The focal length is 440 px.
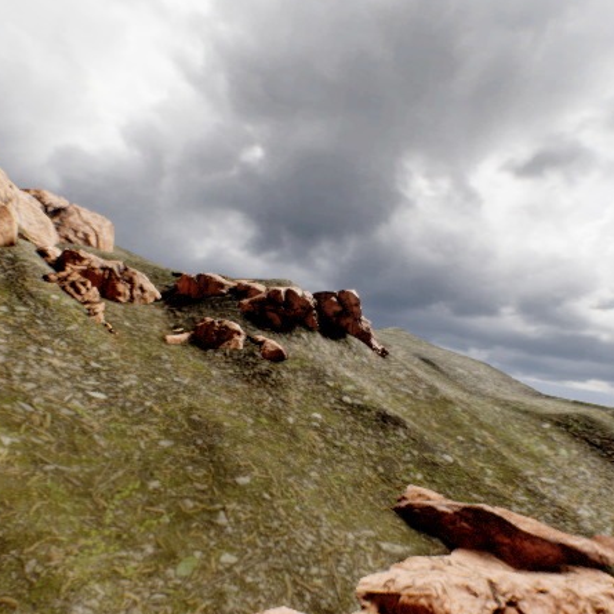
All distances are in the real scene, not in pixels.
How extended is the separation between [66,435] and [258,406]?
17.5 metres

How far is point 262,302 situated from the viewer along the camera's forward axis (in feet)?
207

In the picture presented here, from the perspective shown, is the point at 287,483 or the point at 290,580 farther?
the point at 287,483

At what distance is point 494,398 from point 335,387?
37.2 m

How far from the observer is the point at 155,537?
26.2 meters

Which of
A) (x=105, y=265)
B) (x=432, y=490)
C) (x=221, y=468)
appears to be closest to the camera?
(x=221, y=468)

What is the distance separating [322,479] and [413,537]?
8.51 m

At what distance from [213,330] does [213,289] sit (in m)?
12.9

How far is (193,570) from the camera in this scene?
2459 centimetres

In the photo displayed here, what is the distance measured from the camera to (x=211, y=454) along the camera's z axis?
115ft

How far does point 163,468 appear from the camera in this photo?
32.0 metres

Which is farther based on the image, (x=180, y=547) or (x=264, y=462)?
(x=264, y=462)

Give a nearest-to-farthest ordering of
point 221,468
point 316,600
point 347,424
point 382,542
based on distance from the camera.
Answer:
point 316,600, point 382,542, point 221,468, point 347,424

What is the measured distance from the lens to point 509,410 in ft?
222

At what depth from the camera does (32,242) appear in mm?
63877

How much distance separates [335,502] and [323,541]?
16.3ft

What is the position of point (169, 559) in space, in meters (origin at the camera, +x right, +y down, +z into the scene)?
(-7.83, 14.58, 24.95)

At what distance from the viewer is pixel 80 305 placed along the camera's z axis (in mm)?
50948

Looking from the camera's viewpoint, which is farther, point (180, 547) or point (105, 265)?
point (105, 265)

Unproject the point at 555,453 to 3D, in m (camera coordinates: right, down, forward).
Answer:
(31.96, 18.98, 53.53)

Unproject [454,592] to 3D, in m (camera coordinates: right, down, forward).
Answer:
(8.95, 17.34, 25.04)

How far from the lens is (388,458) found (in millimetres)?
42475

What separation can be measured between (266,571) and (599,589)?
2482cm
